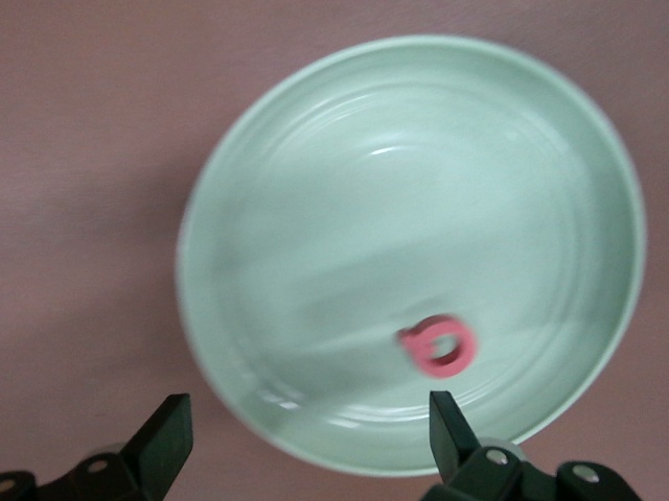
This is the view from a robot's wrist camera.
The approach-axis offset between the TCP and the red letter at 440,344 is 41 mm.
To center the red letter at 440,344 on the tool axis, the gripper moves 64 mm right and 8 mm up.
